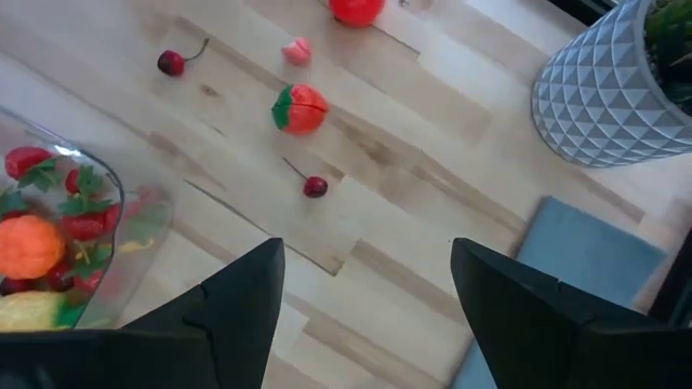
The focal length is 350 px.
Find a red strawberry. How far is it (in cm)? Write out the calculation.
Location: (84, 226)
Opposite edges: (64, 226), (104, 226)
Size in pixels = 104 − 64 = 40 px
Physical size ≈ 3.3 cm
Distance from the camera = focal length × physical size / size in pixels = 350 × 3.3 / 40 = 28.9 cm
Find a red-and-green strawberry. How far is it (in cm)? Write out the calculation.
Location: (301, 107)
Opposite edges: (288, 132), (311, 87)
Size in pixels = √((311 − 288)² + (132 − 87)²) = 51 px
Physical size ≈ 4.5 cm
Distance from the camera = focal length × physical size / size in pixels = 350 × 4.5 / 51 = 30.9 cm
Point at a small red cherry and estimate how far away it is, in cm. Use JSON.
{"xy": [20, 284], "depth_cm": 28.9}
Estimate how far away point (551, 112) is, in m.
0.323
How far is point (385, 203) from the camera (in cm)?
33.9
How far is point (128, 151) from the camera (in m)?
0.330
